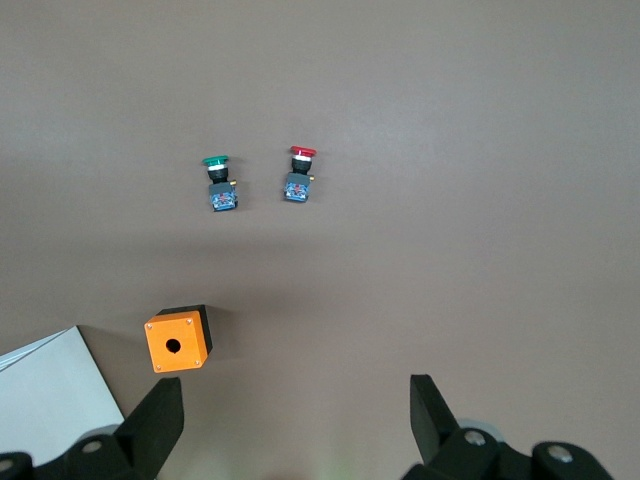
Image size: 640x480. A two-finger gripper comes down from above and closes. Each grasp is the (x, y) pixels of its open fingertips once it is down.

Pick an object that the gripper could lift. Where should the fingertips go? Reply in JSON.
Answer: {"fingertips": [[205, 187], [243, 179]]}

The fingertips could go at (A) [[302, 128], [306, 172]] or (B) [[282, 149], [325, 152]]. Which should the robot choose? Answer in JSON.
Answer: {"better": "B", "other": "finger_hits_object"}

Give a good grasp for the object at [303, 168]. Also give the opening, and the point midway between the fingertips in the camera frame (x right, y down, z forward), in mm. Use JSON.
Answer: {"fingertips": [[283, 171], [320, 177]], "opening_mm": 56, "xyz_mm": [-31, -101, 583]}

